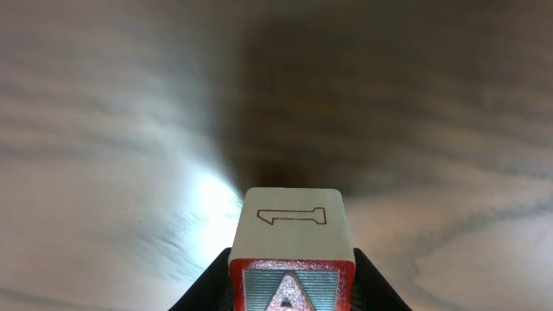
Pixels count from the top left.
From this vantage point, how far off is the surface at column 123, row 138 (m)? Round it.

I'd say 0.10 metres.

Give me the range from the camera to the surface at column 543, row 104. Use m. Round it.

Its depth is about 0.10 metres.

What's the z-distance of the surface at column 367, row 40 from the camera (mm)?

90 millimetres, roughly.

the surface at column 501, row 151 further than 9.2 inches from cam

no

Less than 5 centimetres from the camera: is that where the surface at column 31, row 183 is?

no

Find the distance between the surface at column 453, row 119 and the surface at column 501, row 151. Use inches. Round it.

About 1 inch apart.

